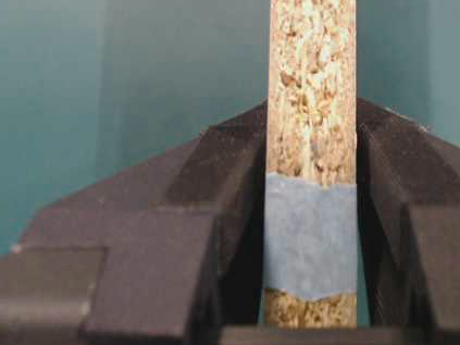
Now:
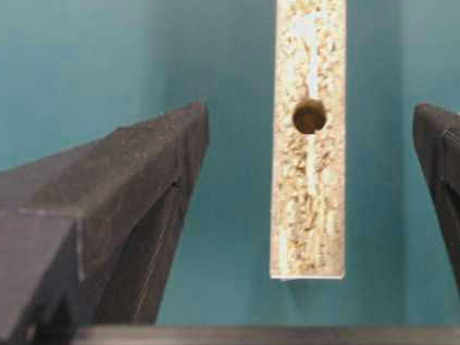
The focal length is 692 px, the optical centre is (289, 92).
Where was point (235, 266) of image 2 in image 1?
out of view
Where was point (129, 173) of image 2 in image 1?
on the gripper
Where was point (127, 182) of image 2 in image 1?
on the gripper
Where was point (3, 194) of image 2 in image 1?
on the gripper
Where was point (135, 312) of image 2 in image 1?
on the gripper
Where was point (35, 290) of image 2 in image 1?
on the gripper
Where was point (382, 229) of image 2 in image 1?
out of view
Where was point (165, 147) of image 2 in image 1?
on the gripper
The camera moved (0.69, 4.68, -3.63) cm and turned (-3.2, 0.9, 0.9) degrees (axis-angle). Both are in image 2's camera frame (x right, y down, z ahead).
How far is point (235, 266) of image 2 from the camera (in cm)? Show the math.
Same point in image 1: out of view, so can't triangulate
Depth by eye ≈ 19.7 cm
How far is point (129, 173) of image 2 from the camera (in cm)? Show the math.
Same point in image 1: it moves with the camera, so can't triangulate
Depth by eye ≈ 10.3 cm
